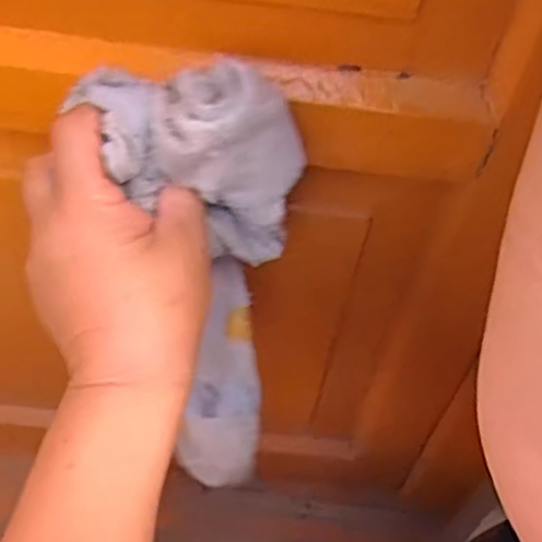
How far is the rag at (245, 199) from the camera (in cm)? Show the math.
Edges: (105, 68), (243, 484)
True span ≈ 23.7 cm
Span in the image = √((243 - 105)² + (484 - 68)²) = 438 px
Focal length ≈ 780 px
Depth = focal length × true span / span in the image = 780 × 23.7 / 438 = 42.2 cm
